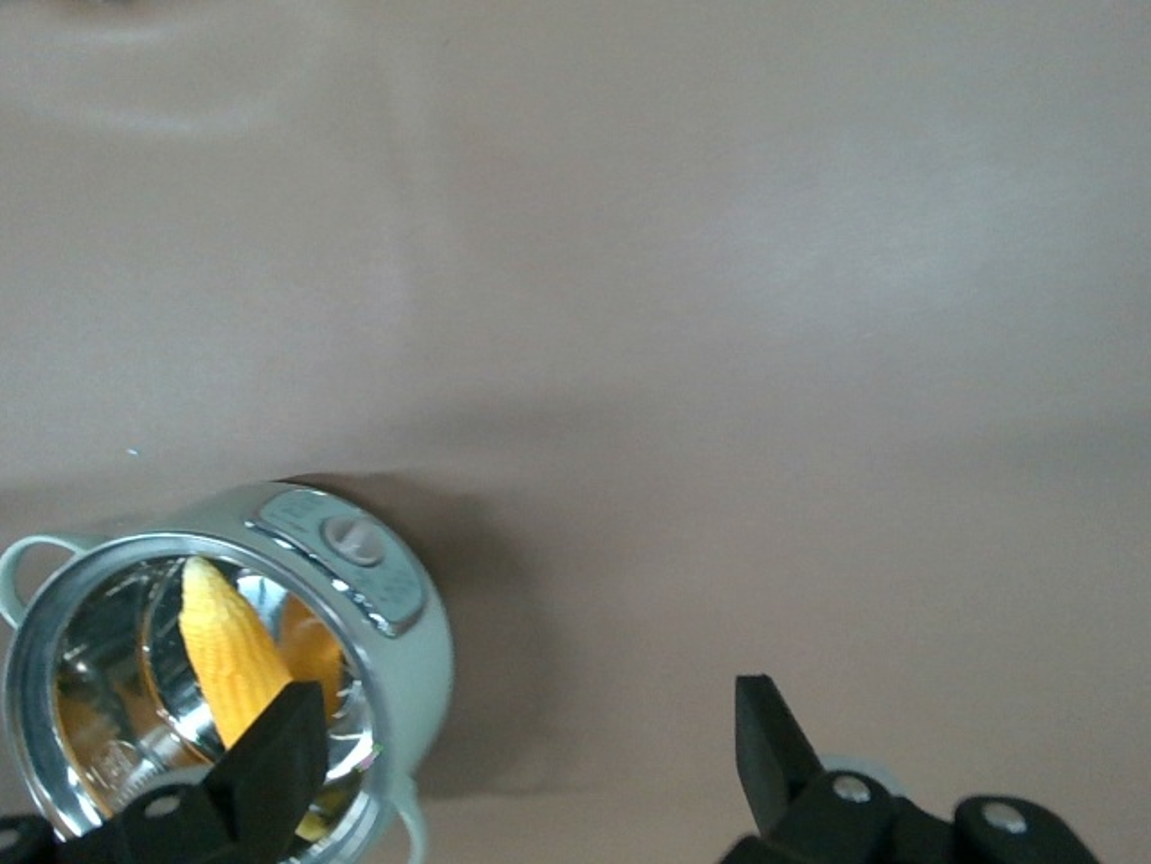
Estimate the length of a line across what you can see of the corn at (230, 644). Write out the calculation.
True span ≈ 4.6 cm
Edges: (189, 661), (266, 631)
Apparent span = sqrt((266 - 189)^2 + (661 - 631)^2) = 83 px
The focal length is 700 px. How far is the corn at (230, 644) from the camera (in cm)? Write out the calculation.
Distance = focal length * true span / apparent span = 700 * 4.6 / 83 = 38.8 cm
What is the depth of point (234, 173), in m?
0.480
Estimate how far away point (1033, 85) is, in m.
0.417
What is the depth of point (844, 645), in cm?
48.0
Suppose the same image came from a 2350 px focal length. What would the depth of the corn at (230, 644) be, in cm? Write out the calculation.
Distance = focal length * true span / apparent span = 2350 * 4.6 / 83 = 130.2 cm
